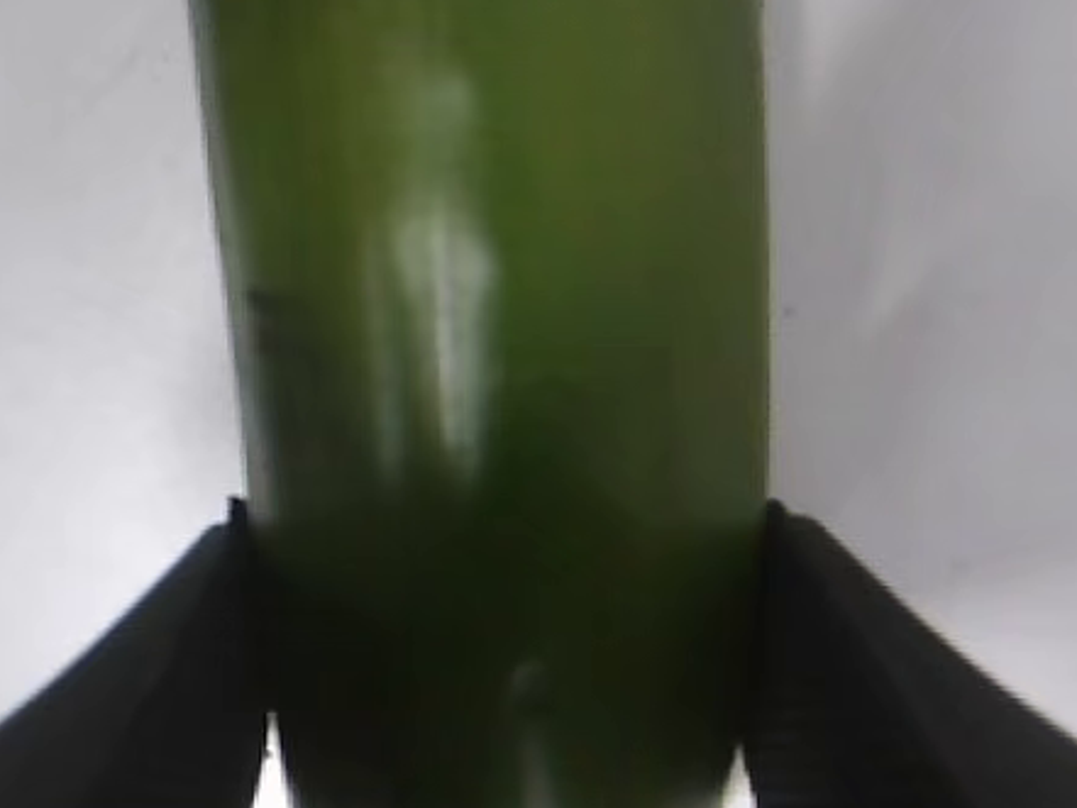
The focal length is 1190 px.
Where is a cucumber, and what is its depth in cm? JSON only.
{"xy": [477, 20], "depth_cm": 8.9}
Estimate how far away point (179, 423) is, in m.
0.142
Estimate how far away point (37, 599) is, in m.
0.152
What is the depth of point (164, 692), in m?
0.086
